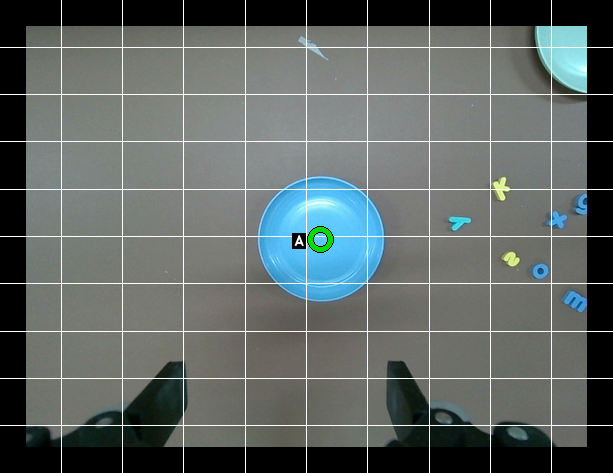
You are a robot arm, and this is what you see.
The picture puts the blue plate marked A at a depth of 551 millimetres.
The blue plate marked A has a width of 197 millimetres.
